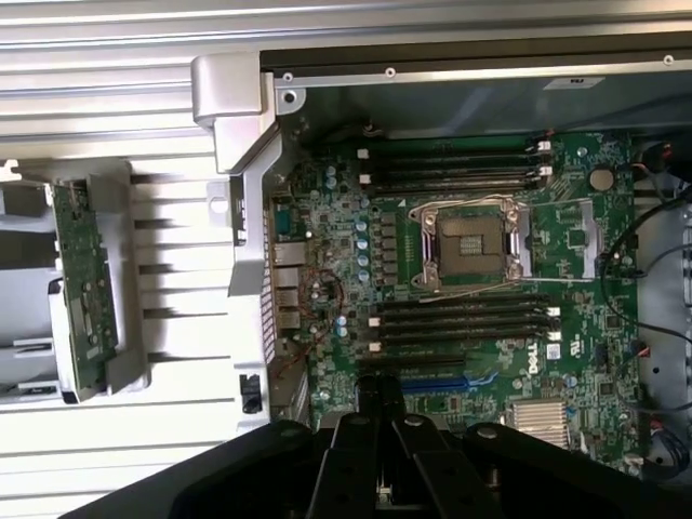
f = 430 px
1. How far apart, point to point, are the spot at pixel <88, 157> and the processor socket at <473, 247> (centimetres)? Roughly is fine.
Measured point to point, the spot at pixel <88, 157> and the processor socket at <473, 247> are 34cm apart.
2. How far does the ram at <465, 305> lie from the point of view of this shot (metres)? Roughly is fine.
Along the camera's viewing axis, the ram at <465, 305> is 0.36m out.
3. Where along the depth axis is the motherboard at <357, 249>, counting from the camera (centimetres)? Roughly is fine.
From the viewpoint of this photo, the motherboard at <357, 249> is 36cm away.
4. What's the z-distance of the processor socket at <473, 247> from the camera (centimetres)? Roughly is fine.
Measured from the camera, the processor socket at <473, 247> is 36cm away.
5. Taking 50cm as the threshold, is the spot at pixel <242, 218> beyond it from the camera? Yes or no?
no
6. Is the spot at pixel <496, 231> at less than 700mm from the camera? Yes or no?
yes
